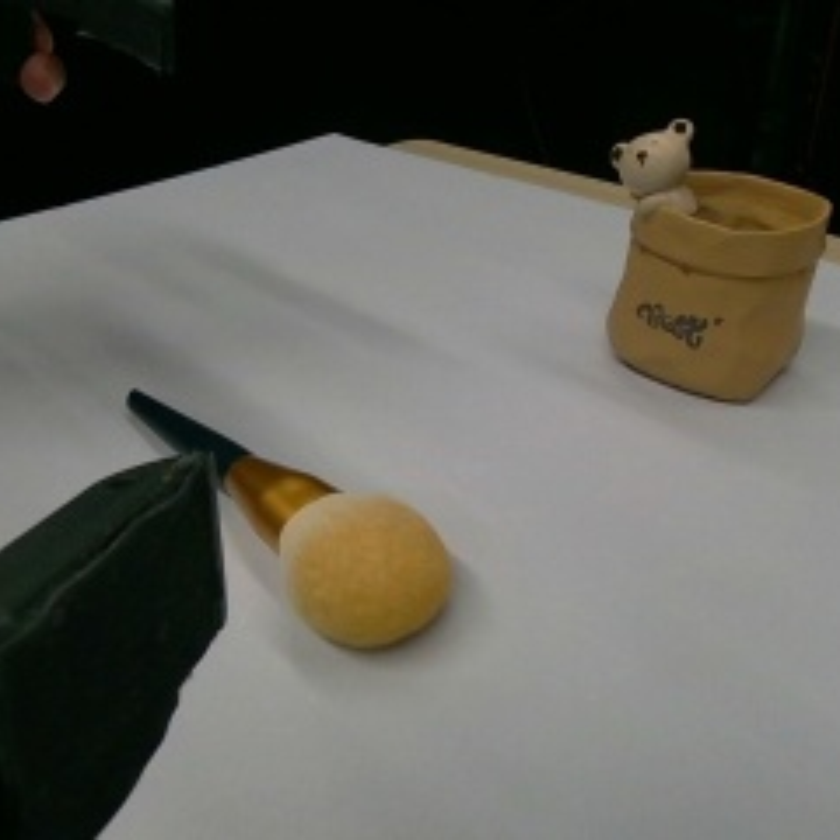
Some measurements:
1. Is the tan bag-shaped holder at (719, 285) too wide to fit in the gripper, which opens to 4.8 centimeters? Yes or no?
yes
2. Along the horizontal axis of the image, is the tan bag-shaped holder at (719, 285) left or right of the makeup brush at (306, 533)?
right
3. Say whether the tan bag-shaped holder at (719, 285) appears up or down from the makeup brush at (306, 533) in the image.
up
